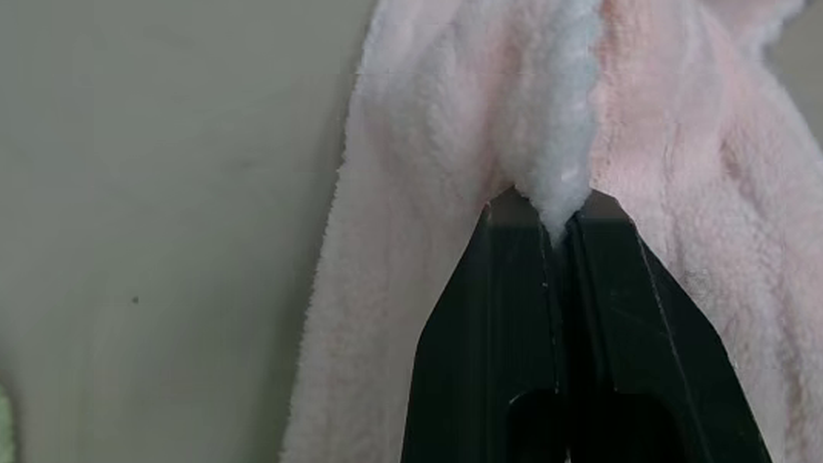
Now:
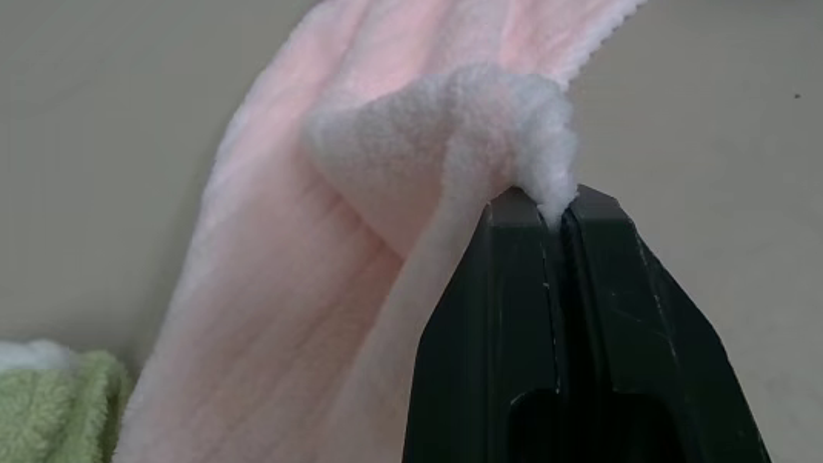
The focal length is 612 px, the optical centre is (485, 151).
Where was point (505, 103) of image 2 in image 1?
moved
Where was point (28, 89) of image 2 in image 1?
out of view
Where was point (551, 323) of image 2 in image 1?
on the gripper
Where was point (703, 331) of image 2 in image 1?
on the gripper
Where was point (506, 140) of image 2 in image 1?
moved
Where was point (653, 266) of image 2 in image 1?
on the gripper
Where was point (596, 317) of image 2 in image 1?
on the gripper
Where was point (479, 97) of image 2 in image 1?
moved
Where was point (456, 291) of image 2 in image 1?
on the gripper
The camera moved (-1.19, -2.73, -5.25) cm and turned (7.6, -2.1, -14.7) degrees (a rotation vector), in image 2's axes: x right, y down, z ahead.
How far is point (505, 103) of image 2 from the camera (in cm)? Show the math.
In image 1: it moved, so can't triangulate
Depth: about 9.7 cm
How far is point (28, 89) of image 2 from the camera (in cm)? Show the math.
In image 1: out of view, so can't triangulate
Depth: about 28.3 cm
